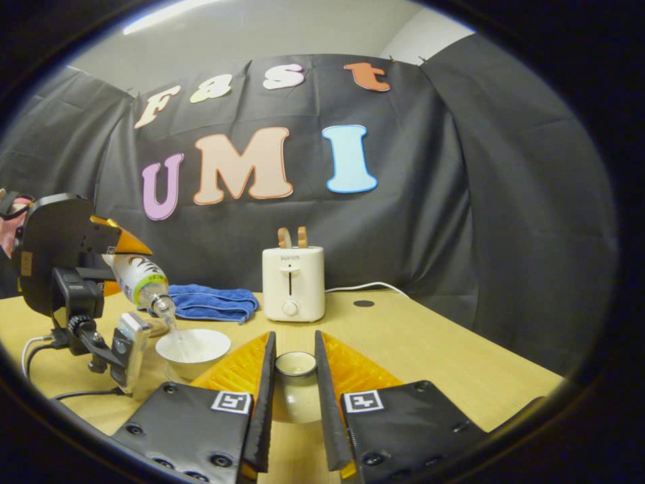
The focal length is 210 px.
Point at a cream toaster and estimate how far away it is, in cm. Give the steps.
Position in the image: (293, 281)
Edges: (261, 276), (323, 274)
Apparent size = √((323 - 261)² + (276 - 274)²) = 62 px
Physical size ≈ 13.8 cm
Depth = focal length · physical size / apparent size = 210 · 13.8 / 62 = 46.7 cm
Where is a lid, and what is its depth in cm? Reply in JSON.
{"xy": [295, 364], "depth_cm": 11.8}
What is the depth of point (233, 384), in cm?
7.9
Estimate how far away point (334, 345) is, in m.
0.124
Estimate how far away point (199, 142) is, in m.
0.800
